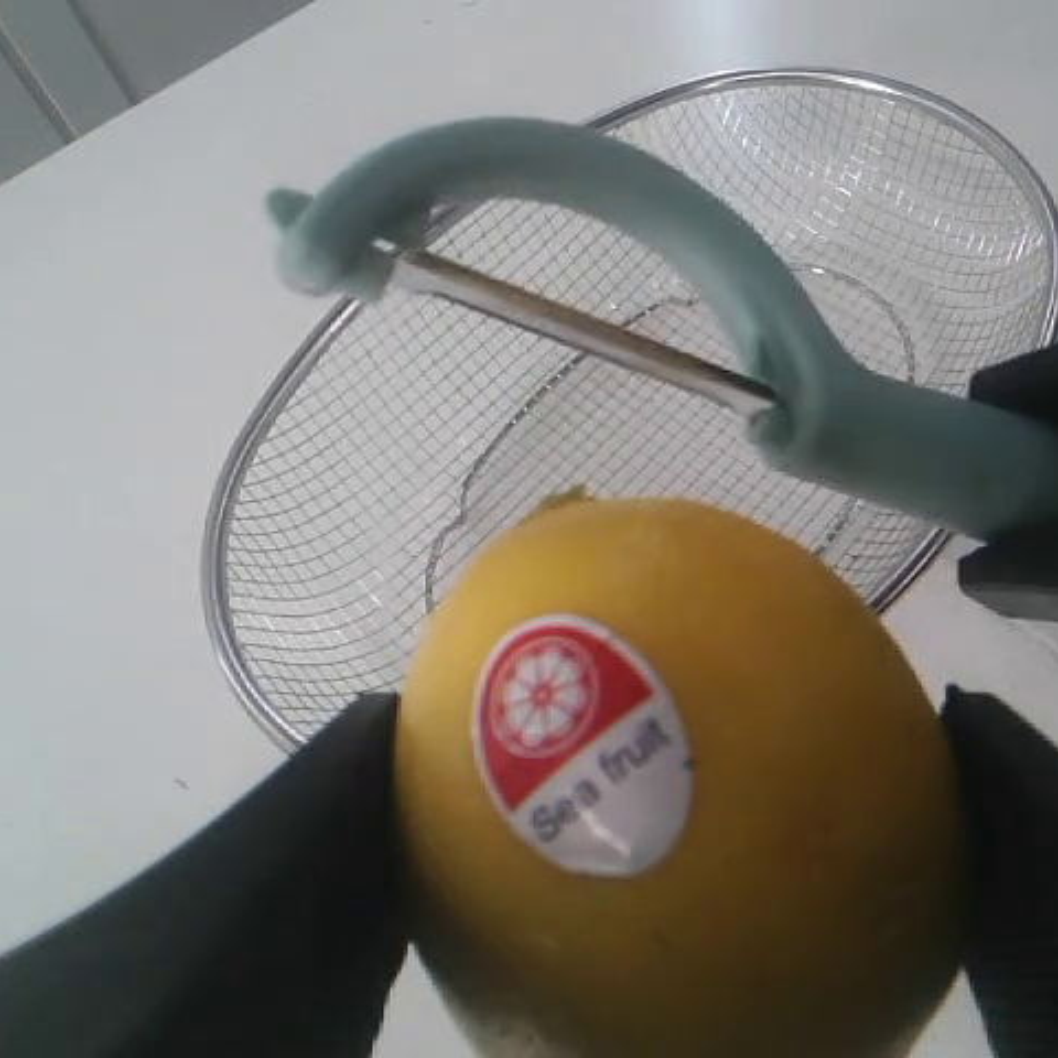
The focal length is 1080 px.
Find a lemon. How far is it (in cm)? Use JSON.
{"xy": [666, 772], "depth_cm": 9.0}
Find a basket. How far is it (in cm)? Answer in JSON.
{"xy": [1019, 199], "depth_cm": 37.8}
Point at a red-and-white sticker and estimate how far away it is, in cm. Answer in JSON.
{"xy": [583, 739], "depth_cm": 9.1}
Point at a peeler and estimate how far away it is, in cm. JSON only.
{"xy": [843, 422], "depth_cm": 11.5}
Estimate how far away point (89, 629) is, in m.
0.40
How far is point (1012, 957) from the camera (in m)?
0.10
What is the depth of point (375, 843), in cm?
10.0
